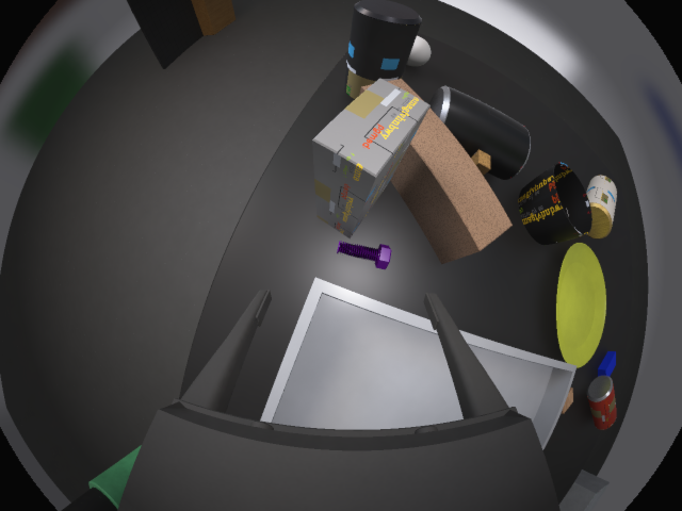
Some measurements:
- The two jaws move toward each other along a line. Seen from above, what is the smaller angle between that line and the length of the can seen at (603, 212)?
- 39°
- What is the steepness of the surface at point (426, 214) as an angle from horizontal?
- 90°
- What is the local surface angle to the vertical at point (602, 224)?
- 0°
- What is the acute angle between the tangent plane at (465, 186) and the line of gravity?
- 90°
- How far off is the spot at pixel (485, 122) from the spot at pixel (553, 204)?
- 11.6 centimeters
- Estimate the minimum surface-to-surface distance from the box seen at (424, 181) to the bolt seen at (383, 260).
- 4.1 centimeters
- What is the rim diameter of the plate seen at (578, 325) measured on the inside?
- 18.1 centimeters
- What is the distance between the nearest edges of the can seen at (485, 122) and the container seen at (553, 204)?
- 3.5 centimeters
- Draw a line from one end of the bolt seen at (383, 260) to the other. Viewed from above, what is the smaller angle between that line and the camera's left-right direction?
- 12°
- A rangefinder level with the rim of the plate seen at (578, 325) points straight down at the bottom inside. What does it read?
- 1.3 centimeters
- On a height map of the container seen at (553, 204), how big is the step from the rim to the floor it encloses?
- 6.5 centimeters
